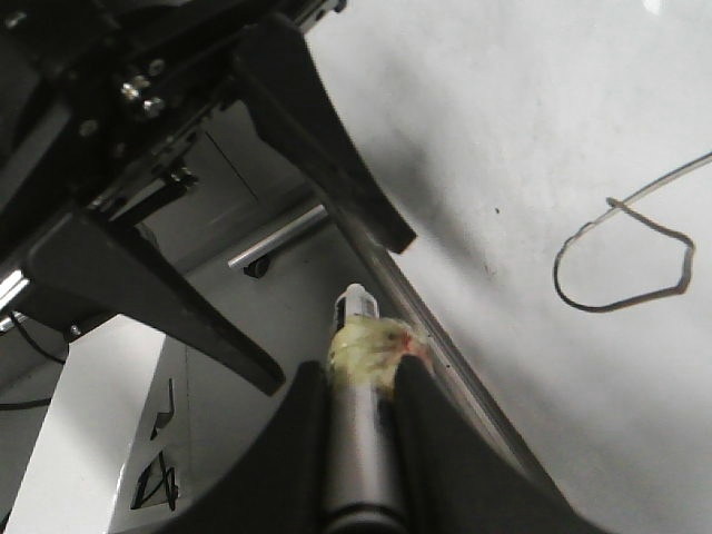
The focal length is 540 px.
how much farther point (115, 247) is than point (308, 408) ... 6.2 centimeters
depth separation point (460, 40) to point (415, 289) ... 4.6 centimeters
excess range of point (243, 72) relative to point (293, 419) ... 7.5 centimeters
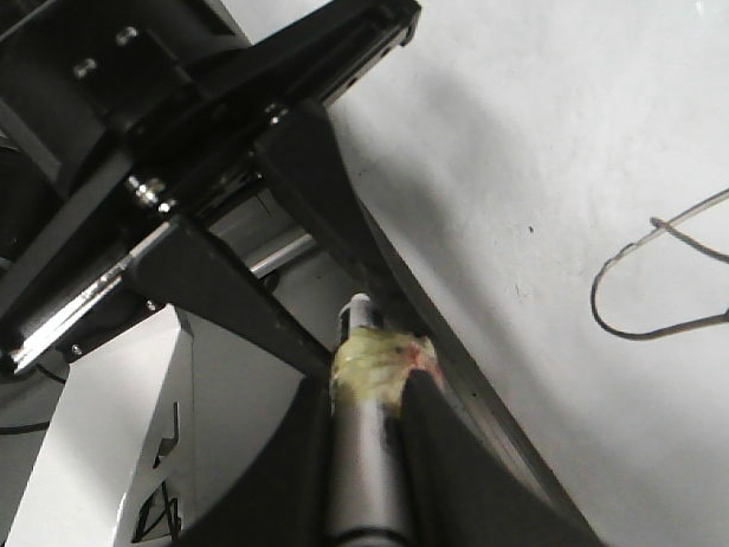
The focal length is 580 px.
depth separation point (384, 381) to point (711, 152) ... 7.5 centimeters
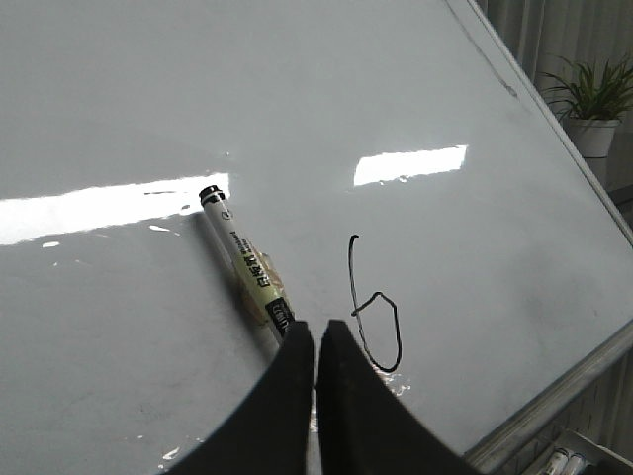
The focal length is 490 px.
depth separation point (33, 107) to point (473, 152) ... 21.8 centimeters
